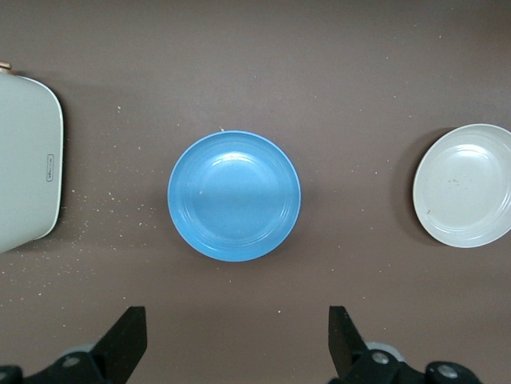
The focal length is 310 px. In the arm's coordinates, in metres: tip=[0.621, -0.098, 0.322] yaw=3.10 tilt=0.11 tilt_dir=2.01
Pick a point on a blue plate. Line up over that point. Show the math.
Blue plate: pixel (234, 197)
Where the gripper would land: (240, 197)
Error right in the image ≈ -0.010 m
Error up in the image ≈ 0.002 m
Image right, in the arm's axes = (cos(yaw), sin(yaw)) = (cos(3.10), sin(3.10)) = (-0.999, 0.042)
Image up, in the arm's axes = (-sin(yaw), cos(yaw)) = (-0.042, -0.999)
Move = error right × image right + error up × image up = -0.010 × (-0.999, 0.042) + 0.002 × (-0.042, -0.999) = (0.010, -0.002) m
Goal = tip + move = (0.621, -0.098) + (0.010, -0.002) = (0.631, -0.100) m
Distance to move = √(0.010² + (-0.002)²) = 0.010 m
Lined up to begin with (within 0.02 m)? 0.010 < 0.02, so yes
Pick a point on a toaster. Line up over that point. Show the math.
Toaster: pixel (28, 165)
Where the gripper would land: (240, 197)
Error right in the image ≈ -0.257 m
Error up in the image ≈ 0.064 m
Image right, in the arm's axes = (cos(yaw), sin(yaw)) = (cos(3.10), sin(3.10)) = (-0.999, 0.042)
Image up, in the arm's axes = (-sin(yaw), cos(yaw)) = (-0.042, -0.999)
Move = error right × image right + error up × image up = -0.257 × (-0.999, 0.042) + 0.064 × (-0.042, -0.999) = (0.254, -0.075) m
Goal = tip + move = (0.621, -0.098) + (0.254, -0.075) = (0.875, -0.173) m
Distance to move = √(0.254² + (-0.075)²) = 0.265 m
Lined up to begin with (within 0.02 m)? 0.265 ≥ 0.02, so no
